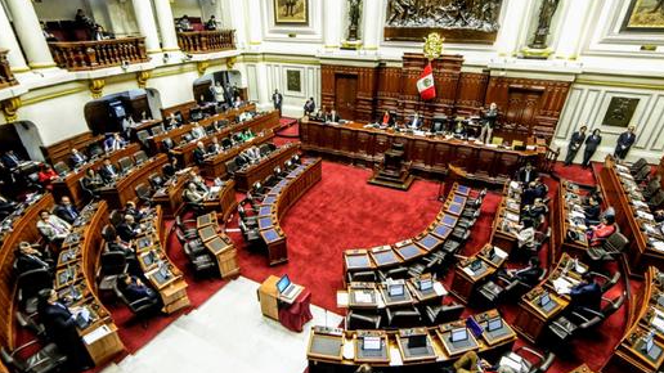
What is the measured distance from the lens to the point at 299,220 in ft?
36.1

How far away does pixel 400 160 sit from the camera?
13729mm

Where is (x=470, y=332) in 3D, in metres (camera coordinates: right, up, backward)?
(2.26, -2.41, -5.81)

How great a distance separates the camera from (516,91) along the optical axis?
48.5ft

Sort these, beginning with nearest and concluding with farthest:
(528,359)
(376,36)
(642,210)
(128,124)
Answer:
1. (528,359)
2. (642,210)
3. (128,124)
4. (376,36)

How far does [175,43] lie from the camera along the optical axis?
15788mm

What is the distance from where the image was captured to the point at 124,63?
13452 millimetres

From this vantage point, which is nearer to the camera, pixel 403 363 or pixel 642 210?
pixel 403 363

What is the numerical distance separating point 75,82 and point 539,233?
1519 centimetres

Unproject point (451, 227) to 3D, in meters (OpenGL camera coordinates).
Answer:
(2.99, -1.05, -9.10)

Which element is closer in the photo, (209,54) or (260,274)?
(260,274)

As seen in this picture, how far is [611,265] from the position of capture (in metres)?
9.19

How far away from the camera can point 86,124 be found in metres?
13.1

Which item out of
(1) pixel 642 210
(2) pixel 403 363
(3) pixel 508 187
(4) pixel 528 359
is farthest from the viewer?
(3) pixel 508 187

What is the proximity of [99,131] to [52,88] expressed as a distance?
4.39m

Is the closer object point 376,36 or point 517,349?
point 517,349

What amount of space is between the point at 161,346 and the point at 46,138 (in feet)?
30.1

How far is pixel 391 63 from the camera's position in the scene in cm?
1699

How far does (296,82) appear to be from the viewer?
19947 millimetres

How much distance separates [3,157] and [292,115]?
1310 cm

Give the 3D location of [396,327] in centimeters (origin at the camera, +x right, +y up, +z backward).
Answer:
(127, -279, -694)

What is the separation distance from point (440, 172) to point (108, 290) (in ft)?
37.0

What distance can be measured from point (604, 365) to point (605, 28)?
41.7 feet
